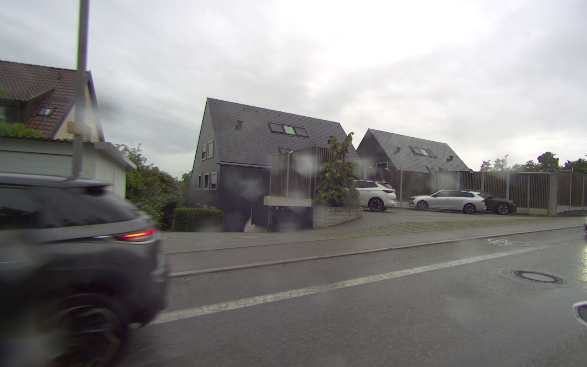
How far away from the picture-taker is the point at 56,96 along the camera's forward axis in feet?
59.2

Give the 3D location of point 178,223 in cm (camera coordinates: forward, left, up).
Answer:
(256, 100, -31)

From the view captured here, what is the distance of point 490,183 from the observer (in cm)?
2314

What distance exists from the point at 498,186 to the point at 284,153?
697 inches

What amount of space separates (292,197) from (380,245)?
7.56m

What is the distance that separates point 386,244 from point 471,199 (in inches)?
569

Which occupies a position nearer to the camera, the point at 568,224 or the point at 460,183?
the point at 568,224

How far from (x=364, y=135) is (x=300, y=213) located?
2885 cm

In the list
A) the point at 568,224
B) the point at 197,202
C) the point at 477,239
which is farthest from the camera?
the point at 568,224

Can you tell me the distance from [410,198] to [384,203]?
19.8 ft

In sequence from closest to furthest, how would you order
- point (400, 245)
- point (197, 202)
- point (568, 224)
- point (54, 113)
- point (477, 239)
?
point (197, 202) → point (400, 245) → point (477, 239) → point (568, 224) → point (54, 113)

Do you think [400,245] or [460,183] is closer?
[400,245]

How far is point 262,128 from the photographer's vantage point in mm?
29122

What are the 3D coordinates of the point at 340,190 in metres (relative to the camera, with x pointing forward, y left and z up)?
(12.48, -1.85, -0.18)

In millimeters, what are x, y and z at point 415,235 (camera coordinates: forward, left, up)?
(8639, -3426, -1376)

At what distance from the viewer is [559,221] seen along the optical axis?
540 inches

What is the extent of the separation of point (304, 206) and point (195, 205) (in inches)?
413

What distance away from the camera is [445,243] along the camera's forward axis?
787cm

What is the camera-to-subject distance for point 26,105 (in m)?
16.3

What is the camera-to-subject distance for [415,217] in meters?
12.6

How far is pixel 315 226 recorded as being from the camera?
40.8 feet

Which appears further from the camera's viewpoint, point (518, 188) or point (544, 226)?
point (518, 188)

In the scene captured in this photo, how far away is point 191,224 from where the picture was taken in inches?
103
